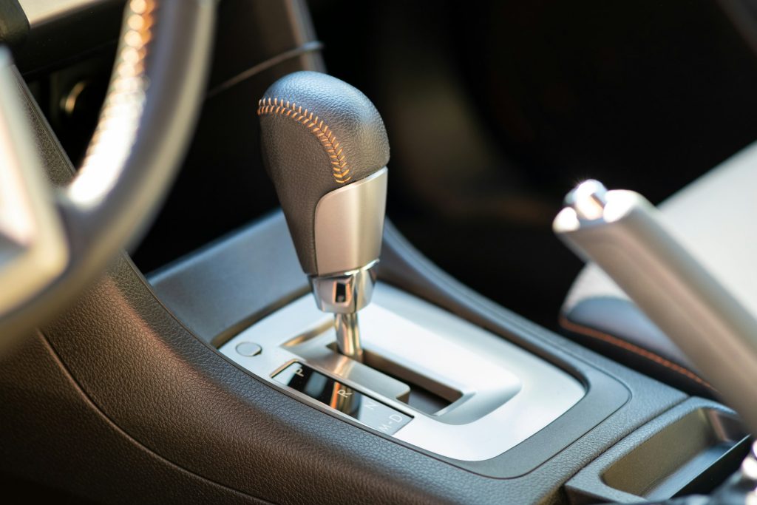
distance camera to the glossy black panel - 25.3 inches
depth excess of the point at 579,4 over the point at 160,66 - 20.7 inches
the storage compartment at 682,456 camera distance - 25.1 inches
far object the silver gear shifter bezel vs the point at 696,279 - The silver gear shifter bezel
depth of the point at 370,392 - 25.6 inches
true distance the storage compartment at 682,456 to the silver gear shifter bezel at 429,353 - 5.1 inches
the point at 160,66 ↔ the glossy black panel at 343,398 distance - 10.0 inches
